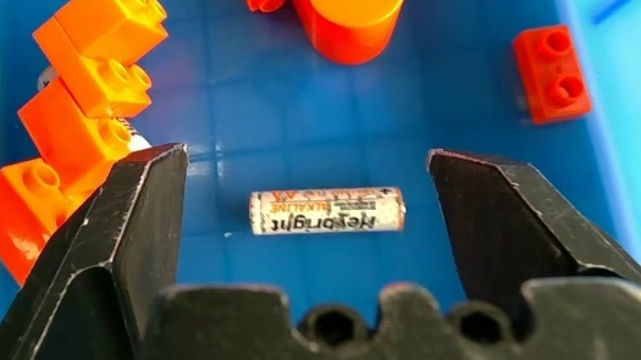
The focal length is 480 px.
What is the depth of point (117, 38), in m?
0.138
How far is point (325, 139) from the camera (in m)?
0.156
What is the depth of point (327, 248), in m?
0.146
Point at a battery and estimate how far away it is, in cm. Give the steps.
Position in the image: (351, 209)
Edges: (249, 212), (404, 208)
Apparent span = √((404 - 249)² + (212 - 208)²) = 155 px
Actual span ≈ 4.6 cm
Depth = focal length × actual span / apparent span = 480 × 4.6 / 155 = 14.2 cm
